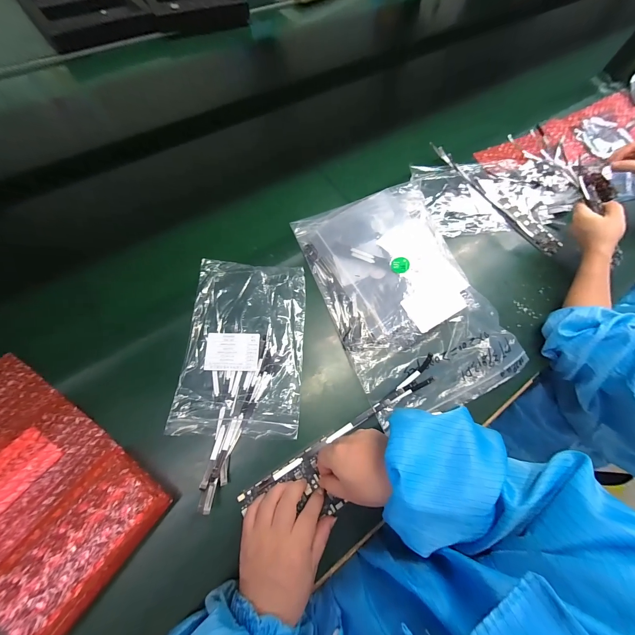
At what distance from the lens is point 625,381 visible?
0.33 m

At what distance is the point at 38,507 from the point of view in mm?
296

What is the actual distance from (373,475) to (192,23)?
3.257 ft

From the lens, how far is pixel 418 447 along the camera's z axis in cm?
23.9

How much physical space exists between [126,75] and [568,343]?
1095 mm

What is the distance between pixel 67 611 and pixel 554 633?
14.95 inches

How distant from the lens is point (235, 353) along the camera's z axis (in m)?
0.37

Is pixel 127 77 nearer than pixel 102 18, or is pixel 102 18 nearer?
pixel 102 18

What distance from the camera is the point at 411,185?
0.46 m

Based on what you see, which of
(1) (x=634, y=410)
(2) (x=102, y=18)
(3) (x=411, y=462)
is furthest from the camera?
(2) (x=102, y=18)

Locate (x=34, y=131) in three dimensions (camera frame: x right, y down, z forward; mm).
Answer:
(-1223, -804, 1191)

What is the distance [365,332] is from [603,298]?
33.9 cm

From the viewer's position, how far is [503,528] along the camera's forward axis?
21.5cm

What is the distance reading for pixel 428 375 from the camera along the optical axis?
1.187ft

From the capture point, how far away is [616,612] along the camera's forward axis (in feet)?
0.47

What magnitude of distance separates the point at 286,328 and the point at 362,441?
17.4cm

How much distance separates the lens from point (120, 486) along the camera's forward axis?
0.29 metres

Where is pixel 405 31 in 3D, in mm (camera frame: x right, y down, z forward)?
(322, -1047, 1006)

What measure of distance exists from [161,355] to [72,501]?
0.17 meters

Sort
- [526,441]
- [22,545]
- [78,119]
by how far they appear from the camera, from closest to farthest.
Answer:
[22,545] → [526,441] → [78,119]

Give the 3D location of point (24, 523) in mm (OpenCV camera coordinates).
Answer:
(-308, 216, 289)

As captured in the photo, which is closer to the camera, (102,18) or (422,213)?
(422,213)

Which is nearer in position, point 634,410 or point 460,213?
point 634,410
